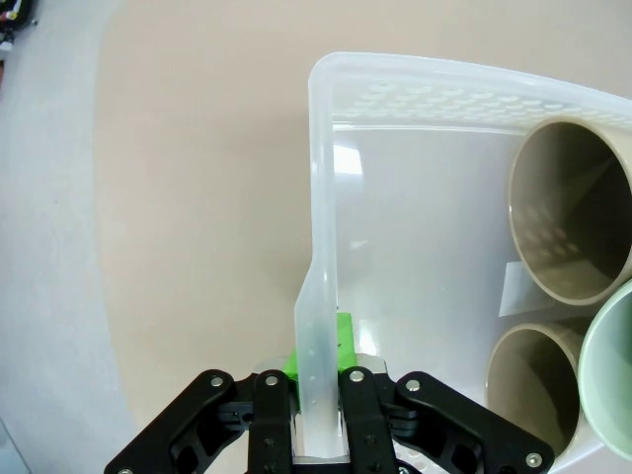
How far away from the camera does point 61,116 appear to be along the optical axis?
1.039 ft

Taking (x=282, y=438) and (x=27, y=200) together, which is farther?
(x=27, y=200)

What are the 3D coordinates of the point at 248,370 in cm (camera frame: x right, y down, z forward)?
(-6.0, 11.6, 30.5)

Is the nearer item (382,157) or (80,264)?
(382,157)

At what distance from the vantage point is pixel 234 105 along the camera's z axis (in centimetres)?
26.9

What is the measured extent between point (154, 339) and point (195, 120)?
214 millimetres

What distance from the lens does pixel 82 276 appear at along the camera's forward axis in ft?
1.113

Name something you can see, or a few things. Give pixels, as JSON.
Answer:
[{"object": "mint green cup", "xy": [614, 371]}]

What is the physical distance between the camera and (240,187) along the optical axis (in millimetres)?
279

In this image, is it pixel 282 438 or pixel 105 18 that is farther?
pixel 105 18

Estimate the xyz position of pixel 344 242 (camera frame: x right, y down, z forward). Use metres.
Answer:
(0.016, 0.000, 0.194)

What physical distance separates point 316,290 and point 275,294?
17.1 centimetres

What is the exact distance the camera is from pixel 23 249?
0.366 meters

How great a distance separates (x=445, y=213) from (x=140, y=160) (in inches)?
10.38

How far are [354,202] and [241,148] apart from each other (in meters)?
0.128

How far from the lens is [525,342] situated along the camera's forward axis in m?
0.186

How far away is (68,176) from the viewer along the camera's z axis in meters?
0.324

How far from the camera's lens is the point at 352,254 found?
195mm
